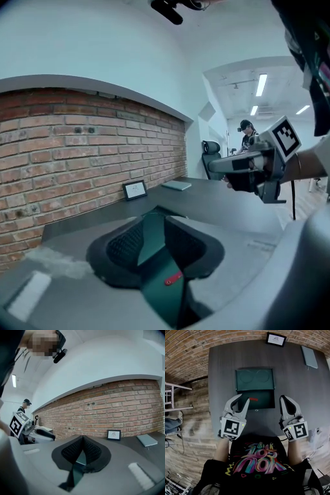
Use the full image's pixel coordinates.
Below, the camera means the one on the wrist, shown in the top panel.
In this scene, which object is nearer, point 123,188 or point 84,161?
point 84,161

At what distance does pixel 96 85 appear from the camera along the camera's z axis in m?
0.33

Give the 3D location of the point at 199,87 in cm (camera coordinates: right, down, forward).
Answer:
(43.4, -91.4, 97.0)

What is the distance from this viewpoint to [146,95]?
1.762 feet

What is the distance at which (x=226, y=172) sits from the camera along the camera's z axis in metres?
0.20

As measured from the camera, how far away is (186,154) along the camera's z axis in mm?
1211

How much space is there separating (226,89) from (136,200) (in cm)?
321.7

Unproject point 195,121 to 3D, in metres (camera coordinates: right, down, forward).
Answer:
(0.368, -0.503, 1.084)

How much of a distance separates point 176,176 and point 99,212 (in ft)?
2.59

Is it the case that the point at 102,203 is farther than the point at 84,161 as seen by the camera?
Yes

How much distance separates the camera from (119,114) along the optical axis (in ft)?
1.75

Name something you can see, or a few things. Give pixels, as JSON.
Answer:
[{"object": "box", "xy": [160, 286]}, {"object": "knife", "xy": [173, 279]}]

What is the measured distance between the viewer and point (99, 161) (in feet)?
1.49

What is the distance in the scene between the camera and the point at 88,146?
40.2cm

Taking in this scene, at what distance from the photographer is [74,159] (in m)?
0.35

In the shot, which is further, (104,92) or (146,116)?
(146,116)

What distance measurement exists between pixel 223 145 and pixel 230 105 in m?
1.45

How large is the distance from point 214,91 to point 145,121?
8.365 ft
